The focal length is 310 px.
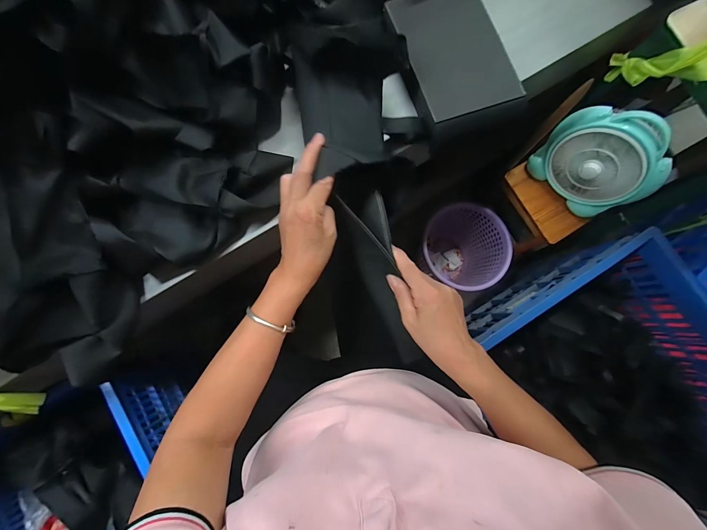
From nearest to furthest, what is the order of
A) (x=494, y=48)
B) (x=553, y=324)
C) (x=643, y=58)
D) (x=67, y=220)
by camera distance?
(x=67, y=220)
(x=494, y=48)
(x=643, y=58)
(x=553, y=324)

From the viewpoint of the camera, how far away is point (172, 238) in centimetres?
40.5

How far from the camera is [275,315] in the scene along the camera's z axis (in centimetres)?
35.8

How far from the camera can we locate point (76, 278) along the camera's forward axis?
359 mm

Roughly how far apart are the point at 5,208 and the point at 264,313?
0.943 ft

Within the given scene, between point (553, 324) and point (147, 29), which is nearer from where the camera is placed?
point (147, 29)

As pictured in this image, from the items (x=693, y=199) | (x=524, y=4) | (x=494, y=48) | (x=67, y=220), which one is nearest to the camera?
(x=67, y=220)

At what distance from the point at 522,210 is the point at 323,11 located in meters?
0.653

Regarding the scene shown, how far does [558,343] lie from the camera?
836mm

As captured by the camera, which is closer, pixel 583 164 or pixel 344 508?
pixel 344 508

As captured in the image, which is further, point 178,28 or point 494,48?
point 494,48

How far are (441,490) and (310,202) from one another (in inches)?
11.32

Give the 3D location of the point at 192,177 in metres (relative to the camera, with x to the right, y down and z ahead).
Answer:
(-0.215, -0.117, 0.411)

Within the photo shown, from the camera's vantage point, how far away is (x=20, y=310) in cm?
33.7

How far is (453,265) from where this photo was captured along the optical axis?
3.875 ft

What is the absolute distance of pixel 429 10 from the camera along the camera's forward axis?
48.4 centimetres

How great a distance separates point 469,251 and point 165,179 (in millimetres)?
968

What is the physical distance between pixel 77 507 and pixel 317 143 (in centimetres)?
82.1

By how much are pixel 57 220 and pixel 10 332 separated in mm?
130

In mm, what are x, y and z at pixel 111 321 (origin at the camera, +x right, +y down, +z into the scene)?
(-313, 73, 398)

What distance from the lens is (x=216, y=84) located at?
374 millimetres

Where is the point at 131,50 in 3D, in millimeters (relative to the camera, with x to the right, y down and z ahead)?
(-254, -246, 352)

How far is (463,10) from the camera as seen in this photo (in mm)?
490
